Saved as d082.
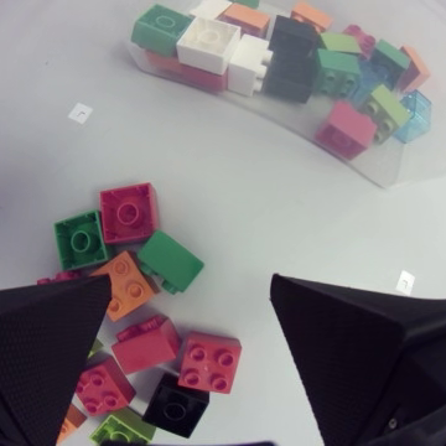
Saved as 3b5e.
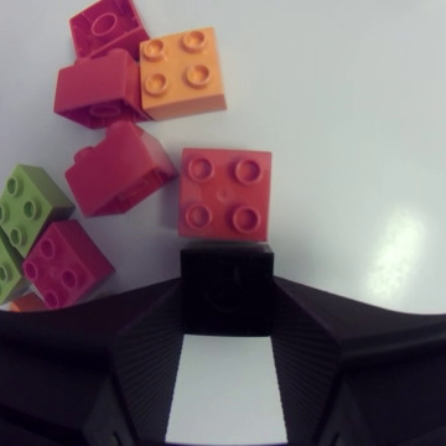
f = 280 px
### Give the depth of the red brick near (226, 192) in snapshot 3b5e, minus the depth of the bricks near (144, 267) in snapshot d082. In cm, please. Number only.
-5.2

